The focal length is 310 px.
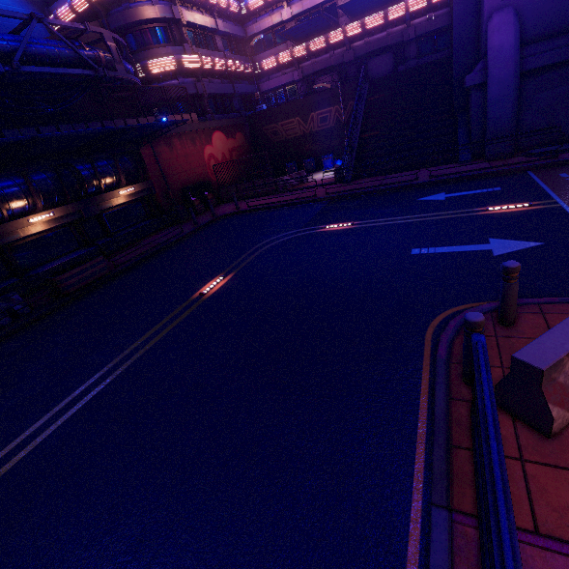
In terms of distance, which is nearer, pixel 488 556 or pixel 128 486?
pixel 488 556

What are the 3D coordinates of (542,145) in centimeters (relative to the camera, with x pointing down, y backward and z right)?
(-687, -1543, 1277)

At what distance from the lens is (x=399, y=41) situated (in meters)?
26.1

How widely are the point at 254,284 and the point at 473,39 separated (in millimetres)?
18857

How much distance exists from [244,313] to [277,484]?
4.57 m

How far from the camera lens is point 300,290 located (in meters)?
8.30

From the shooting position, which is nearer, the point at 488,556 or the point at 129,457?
the point at 488,556

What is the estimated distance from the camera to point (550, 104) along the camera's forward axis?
14.6 meters

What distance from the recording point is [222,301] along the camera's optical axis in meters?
8.84

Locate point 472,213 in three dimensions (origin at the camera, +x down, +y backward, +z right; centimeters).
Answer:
(-236, -1030, 624)

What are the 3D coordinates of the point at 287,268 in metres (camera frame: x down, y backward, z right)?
(-0.52, -9.92, 0.09)

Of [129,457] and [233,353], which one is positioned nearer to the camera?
[129,457]

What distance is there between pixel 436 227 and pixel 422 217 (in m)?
1.25

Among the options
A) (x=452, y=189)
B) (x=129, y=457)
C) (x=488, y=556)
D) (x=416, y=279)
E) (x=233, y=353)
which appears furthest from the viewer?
(x=452, y=189)

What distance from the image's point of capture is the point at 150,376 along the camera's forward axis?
6.45 metres

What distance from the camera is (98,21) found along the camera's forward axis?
21.4 metres

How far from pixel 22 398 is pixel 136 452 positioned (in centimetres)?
415

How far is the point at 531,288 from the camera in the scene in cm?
601

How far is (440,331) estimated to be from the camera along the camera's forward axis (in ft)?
18.1

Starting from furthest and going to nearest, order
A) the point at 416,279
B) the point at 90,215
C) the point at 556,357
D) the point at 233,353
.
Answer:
the point at 90,215, the point at 416,279, the point at 233,353, the point at 556,357

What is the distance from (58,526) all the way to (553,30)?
22.8 meters

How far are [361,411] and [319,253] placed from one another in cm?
660

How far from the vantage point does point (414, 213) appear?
11.7 metres
